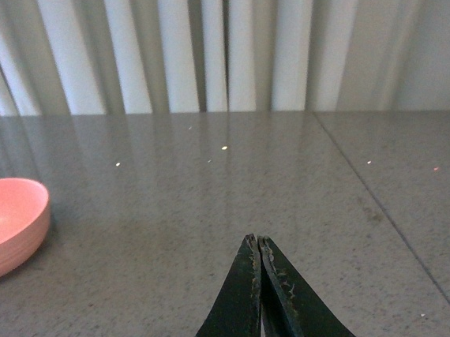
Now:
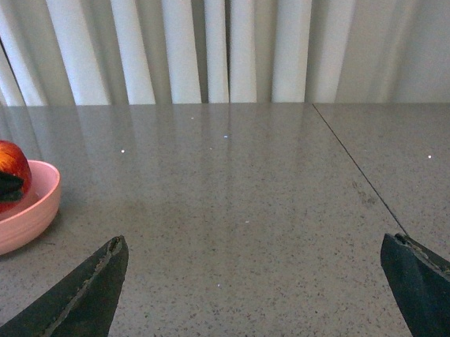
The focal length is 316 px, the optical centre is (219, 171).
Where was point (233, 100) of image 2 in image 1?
[232, 109]
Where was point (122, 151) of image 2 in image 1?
[117, 164]
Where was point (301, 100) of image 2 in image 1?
[302, 108]
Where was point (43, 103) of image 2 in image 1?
[37, 113]
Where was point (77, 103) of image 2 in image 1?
[72, 113]
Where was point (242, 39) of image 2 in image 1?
[241, 46]
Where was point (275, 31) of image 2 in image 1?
[274, 38]
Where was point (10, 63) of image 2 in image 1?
[2, 71]
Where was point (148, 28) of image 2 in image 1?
[144, 35]
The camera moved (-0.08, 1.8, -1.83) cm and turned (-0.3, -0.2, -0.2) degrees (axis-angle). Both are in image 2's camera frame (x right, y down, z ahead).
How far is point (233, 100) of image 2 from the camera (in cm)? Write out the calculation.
Match in image 1: (232, 109)
Lens distortion: small
Corrected for the turn = (232, 109) rotated by (0.3, 0.2, 0.2) degrees = (233, 107)
Parallax in y = 107 − 100 = 7 px, too small to triangulate
Depth ≈ 72.5 cm
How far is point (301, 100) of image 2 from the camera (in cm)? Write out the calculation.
Match in image 1: (302, 108)
Lens distortion: small
Corrected for the turn = (302, 108) rotated by (0.3, 0.2, 0.2) degrees = (303, 107)
Parallax in y = 107 − 100 = 7 px, too small to triangulate
Depth ≈ 73.4 cm
